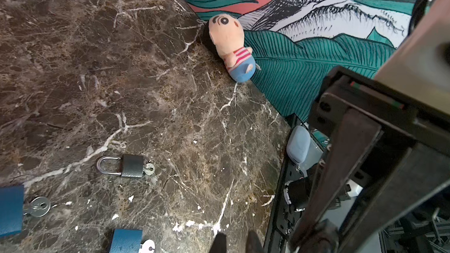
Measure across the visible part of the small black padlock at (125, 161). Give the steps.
Real span ≈ 3.0 cm
Opposite edges: (124, 176), (126, 154)
Span in the image = √((126 - 124)² + (176 - 154)²) = 22 px
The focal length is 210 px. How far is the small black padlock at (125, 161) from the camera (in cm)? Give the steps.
Distance = focal length · real span / span in the image = 210 · 3.0 / 22 = 28.6 cm
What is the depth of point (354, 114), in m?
0.117
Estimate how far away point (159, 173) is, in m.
0.335
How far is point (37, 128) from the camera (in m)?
0.257
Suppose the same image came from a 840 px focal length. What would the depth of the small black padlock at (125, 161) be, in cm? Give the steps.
Distance = focal length · real span / span in the image = 840 · 3.0 / 22 = 114.5 cm
